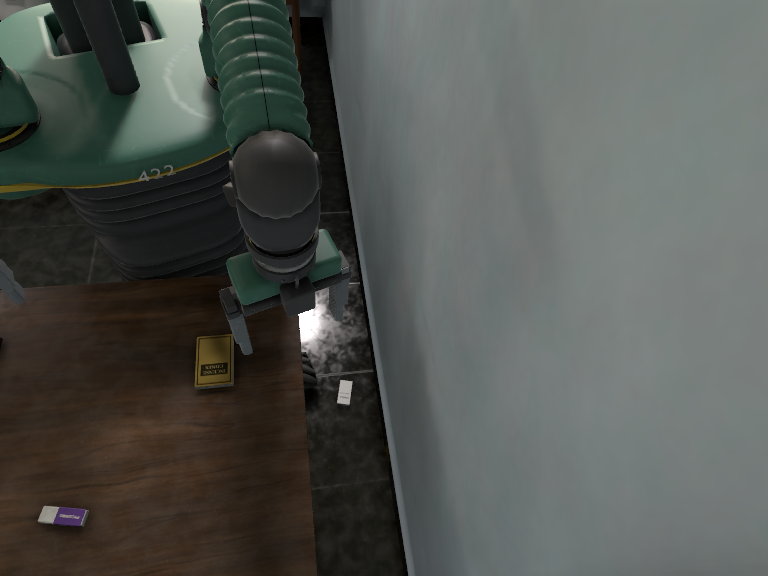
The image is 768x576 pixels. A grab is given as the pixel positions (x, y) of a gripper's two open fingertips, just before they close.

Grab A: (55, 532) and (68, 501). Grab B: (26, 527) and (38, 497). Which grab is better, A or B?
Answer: A

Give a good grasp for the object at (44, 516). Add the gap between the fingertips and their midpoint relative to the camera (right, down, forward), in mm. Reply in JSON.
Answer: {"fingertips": [[58, 534], [71, 500]], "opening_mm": 45, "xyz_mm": [-464, 333, 741]}

